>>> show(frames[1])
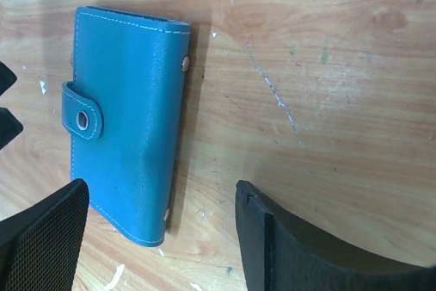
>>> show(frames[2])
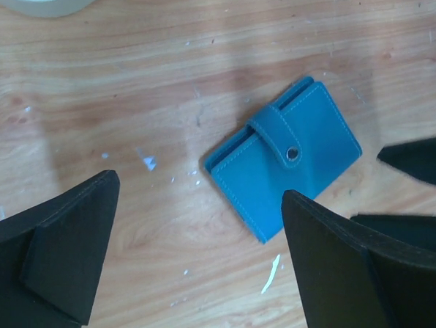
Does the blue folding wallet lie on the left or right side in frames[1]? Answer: left
